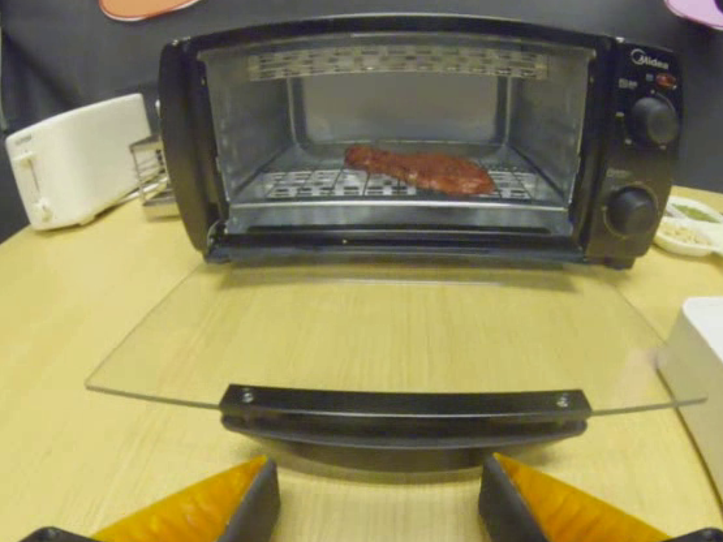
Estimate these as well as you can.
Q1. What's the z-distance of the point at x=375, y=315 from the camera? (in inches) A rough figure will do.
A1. about 10 inches

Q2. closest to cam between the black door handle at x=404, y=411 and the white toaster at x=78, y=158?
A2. the black door handle

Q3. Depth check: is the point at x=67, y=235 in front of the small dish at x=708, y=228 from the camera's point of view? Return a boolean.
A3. false

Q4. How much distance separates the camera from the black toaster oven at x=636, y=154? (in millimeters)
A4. about 227 millimeters

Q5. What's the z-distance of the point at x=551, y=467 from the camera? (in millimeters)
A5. about 144 millimeters

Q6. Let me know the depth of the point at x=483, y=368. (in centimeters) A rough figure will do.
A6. about 21 centimeters

